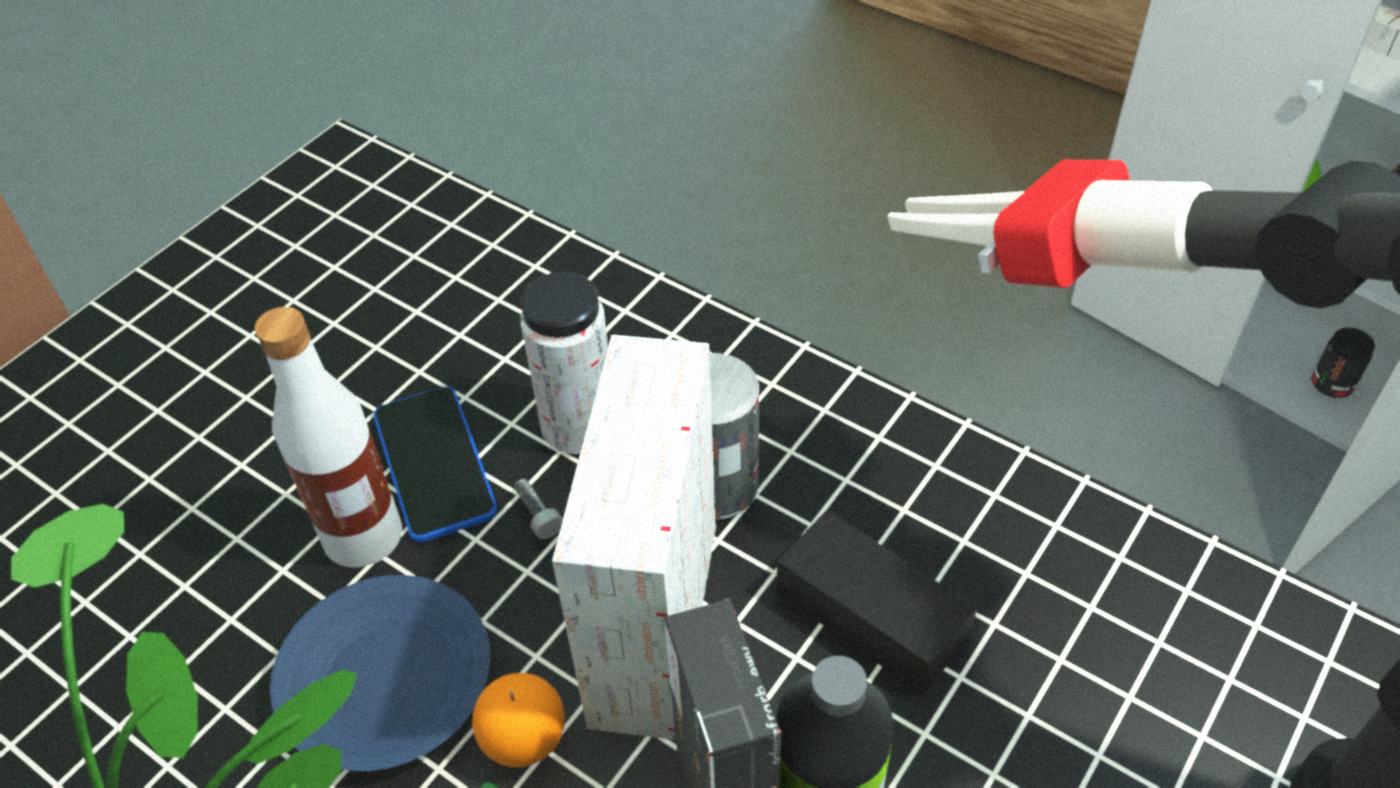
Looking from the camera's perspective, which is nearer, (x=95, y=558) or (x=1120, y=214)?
(x=95, y=558)

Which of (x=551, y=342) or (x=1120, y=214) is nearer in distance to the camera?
(x=1120, y=214)

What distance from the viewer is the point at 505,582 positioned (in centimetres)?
96.2

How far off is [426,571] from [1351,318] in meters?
1.80

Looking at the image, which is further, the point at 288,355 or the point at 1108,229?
the point at 288,355

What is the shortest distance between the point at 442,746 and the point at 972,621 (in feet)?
1.21

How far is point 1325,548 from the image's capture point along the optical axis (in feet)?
6.36

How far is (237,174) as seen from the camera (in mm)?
2571

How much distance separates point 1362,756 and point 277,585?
0.73 m

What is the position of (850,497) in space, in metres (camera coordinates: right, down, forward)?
(0.115, 0.079, 1.003)

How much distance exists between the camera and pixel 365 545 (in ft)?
3.14

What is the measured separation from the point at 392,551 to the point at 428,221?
0.37m

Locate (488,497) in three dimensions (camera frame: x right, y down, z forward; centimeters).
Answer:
(-16.2, 7.9, 100.2)

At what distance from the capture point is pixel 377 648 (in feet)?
3.03

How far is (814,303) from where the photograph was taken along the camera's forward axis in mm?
2297

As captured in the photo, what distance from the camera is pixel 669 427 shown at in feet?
2.58

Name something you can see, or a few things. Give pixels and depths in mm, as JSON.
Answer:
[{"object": "box", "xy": [637, 529], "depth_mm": 738}]

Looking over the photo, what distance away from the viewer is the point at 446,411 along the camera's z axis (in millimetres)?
1059
